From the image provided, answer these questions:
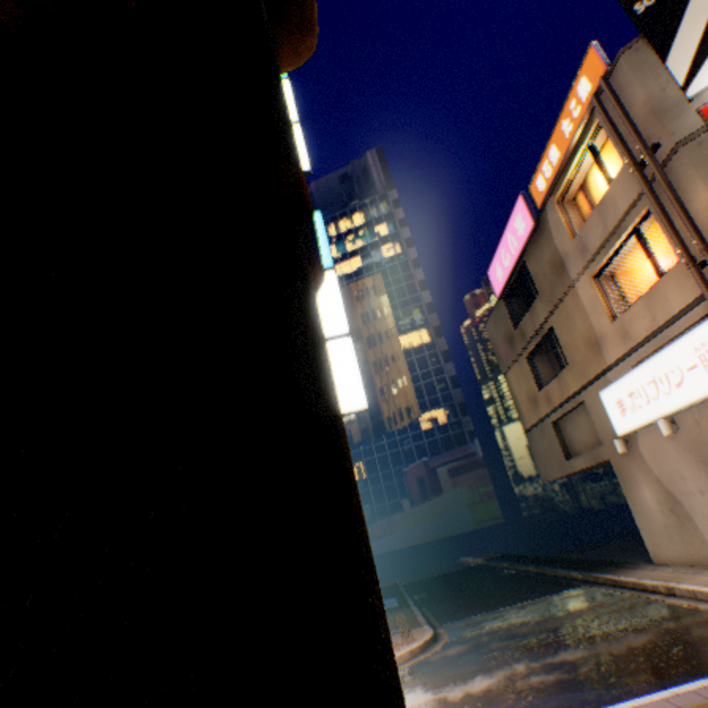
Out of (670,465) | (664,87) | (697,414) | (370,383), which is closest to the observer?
(664,87)

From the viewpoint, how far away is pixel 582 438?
19670 mm

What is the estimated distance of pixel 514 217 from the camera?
765 inches

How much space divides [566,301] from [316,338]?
16.3 metres

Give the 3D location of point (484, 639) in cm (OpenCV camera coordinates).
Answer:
(327, 700, 1317)

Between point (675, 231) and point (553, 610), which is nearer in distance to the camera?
point (675, 231)

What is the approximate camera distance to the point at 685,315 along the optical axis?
11857mm

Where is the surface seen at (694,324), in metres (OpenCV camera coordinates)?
(7.75, -0.72, 11.31)

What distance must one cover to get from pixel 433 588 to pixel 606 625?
669 inches

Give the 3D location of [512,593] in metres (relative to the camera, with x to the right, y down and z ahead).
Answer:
(5.80, 8.56, 19.04)

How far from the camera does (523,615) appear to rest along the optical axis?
1472cm

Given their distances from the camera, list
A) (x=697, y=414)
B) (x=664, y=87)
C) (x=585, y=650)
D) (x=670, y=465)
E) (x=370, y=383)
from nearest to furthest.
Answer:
(x=585, y=650) → (x=664, y=87) → (x=697, y=414) → (x=670, y=465) → (x=370, y=383)

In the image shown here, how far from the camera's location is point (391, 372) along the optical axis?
42.8 metres

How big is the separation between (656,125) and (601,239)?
12.6 ft

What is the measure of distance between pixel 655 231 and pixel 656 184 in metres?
1.73

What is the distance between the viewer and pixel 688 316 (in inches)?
463

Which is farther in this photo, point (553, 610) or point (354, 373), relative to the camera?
point (354, 373)

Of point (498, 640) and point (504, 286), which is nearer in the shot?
point (498, 640)

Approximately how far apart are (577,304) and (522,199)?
4548 millimetres

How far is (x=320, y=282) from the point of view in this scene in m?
4.55

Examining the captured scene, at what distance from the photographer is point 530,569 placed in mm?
24053

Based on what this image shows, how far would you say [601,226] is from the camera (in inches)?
561

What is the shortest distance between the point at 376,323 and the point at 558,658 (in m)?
35.6
